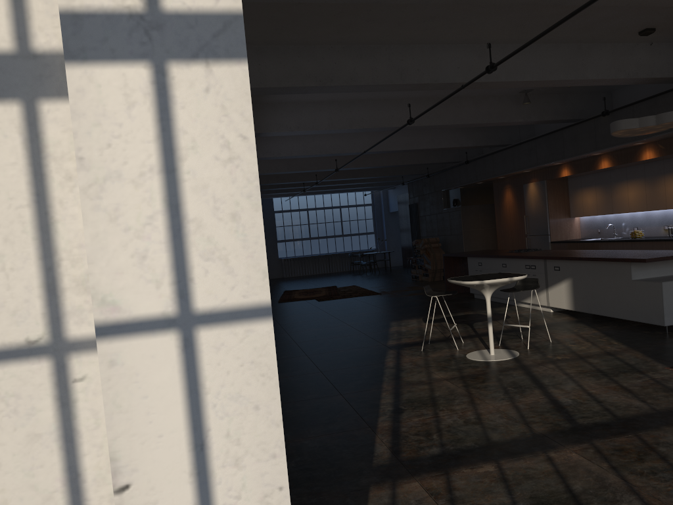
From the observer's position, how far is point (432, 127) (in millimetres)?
10915

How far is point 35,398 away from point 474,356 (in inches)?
236

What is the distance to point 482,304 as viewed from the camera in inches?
454

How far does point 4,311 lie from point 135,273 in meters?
0.35

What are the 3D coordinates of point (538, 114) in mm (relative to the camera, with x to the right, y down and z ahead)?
(3421, -2905, 11239)

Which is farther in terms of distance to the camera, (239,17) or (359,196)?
(359,196)

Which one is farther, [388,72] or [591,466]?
[388,72]

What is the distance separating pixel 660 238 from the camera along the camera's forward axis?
10305 millimetres

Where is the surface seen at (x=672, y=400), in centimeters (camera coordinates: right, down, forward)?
(255, 110, 477)

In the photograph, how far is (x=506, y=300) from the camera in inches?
444

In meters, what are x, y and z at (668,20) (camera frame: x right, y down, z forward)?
(3.96, -3.15, 7.50)

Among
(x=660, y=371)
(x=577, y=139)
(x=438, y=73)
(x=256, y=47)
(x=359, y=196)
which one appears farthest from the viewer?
(x=359, y=196)

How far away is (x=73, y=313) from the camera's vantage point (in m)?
1.44

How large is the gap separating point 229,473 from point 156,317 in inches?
16.5

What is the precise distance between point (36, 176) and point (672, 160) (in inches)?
433

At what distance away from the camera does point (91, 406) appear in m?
1.46

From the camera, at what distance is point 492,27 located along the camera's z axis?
7147 millimetres

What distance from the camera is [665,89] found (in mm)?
10290

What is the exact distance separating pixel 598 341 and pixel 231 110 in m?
6.79

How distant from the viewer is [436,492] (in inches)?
137

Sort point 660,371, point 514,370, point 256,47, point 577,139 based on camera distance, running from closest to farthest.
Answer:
point 660,371, point 514,370, point 256,47, point 577,139

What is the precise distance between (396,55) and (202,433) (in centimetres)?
688

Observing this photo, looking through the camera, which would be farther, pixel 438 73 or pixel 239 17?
pixel 438 73
